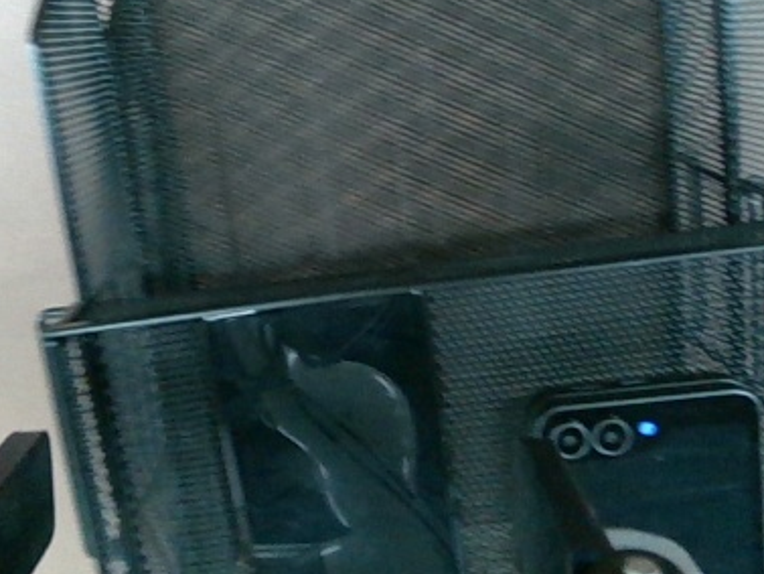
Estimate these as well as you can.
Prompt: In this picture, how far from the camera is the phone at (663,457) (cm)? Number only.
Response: 24.7

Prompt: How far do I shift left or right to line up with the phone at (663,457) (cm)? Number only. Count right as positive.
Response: 11.4

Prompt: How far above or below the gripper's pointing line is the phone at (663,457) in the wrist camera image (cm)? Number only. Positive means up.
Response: -4.0

